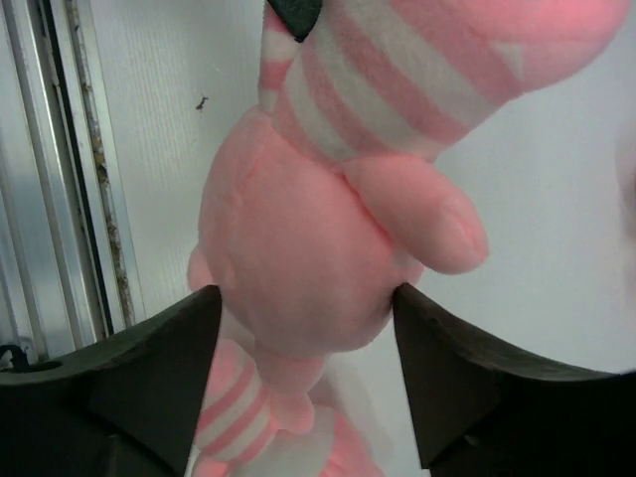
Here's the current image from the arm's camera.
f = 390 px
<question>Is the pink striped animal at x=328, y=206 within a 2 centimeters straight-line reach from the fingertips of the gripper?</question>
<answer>no</answer>
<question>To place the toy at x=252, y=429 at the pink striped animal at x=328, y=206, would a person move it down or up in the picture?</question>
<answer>up</answer>
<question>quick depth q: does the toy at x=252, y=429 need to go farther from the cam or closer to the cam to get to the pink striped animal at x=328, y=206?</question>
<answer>closer</answer>
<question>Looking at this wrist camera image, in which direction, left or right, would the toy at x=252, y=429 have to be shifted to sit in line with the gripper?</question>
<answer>right</answer>
